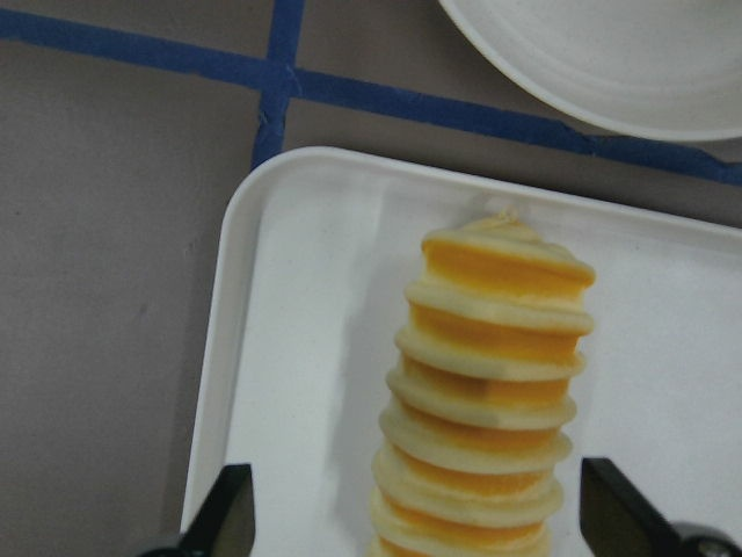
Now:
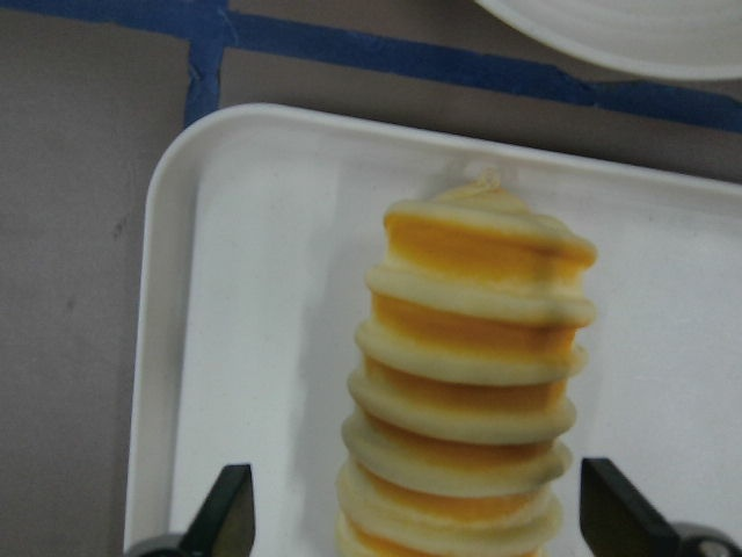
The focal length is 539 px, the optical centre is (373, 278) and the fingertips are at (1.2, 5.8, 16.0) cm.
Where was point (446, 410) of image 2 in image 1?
[473, 401]
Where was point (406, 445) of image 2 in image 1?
[438, 430]
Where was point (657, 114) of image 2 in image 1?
[643, 163]
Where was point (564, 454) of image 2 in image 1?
[565, 442]
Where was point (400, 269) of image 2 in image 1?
[438, 285]
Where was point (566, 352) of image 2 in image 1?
[570, 355]
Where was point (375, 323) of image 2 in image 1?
[413, 329]
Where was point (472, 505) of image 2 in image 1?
[492, 481]
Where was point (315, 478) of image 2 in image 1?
[349, 466]
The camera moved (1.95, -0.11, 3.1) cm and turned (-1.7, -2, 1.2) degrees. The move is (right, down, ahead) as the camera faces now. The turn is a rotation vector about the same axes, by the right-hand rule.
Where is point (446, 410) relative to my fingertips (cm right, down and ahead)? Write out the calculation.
Same point in image 1: (473, 401)
Lens distortion: small
With the camera's turn undone = (473, 401) rotated by (1.7, 2, -1.2) degrees = (494, 383)
Parallax in x = 494 − 446 = 48 px
Pixels from centre = 494 − 373 = 121 px
Depth = (focal length × move right − pixels from centre × move ahead) ÷ parallax = (539 × 1.95 − 121 × 3.1) ÷ 48 = (1051.05 − 375.1) ÷ 48 = 675.95 ÷ 48 = 14.1 cm
Right of the camera = (x − centre x) × depth ÷ focal length = (446 − 373) × 14.1 ÷ 539 = 1.9 cm
Down from the camera = (y − centre y) × depth ÷ focal length = (410 − 278) × 14.1 ÷ 539 = 3.5 cm
Offset = (right, down, depth) − fingertips = (1.9, 3.5, 14.1) − (1.2, 5.8, 16.0) = (0.7, -2.3, -1.9) cm
Would closing now pinch that exact spot? no
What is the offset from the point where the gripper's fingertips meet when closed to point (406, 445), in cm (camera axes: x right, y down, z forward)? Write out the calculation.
Same point in image 1: (438, 430)
Lens distortion: small
With the camera's turn undone = (438, 430) rotated by (1.7, 2, -1.2) degrees = (460, 412)
Parallax in x = 460 − 406 = 54 px
Pixels from centre = 460 − 373 = 87 px
Depth = (focal length × move right − pixels from centre × move ahead) ÷ parallax = (539 × 1.95 − 87 × 3.1) ÷ 54 = (1051.05 − 269.7) ÷ 54 = 781.35 ÷ 54 = 14.5 cm
Right of the camera = (x − centre x) × depth ÷ focal length = (406 − 373) × 14.5 ÷ 539 = 0.9 cm
Down from the camera = (y − centre y) × depth ÷ focal length = (445 − 278) × 14.5 ÷ 539 = 4.5 cm
Offset = (right, down, depth) − fingertips = (0.9, 4.5, 14.5) − (1.2, 5.8, 16.0) = (-0.3, -1.3, -1.5) cm
Would closing now pinch that exact spot? maybe
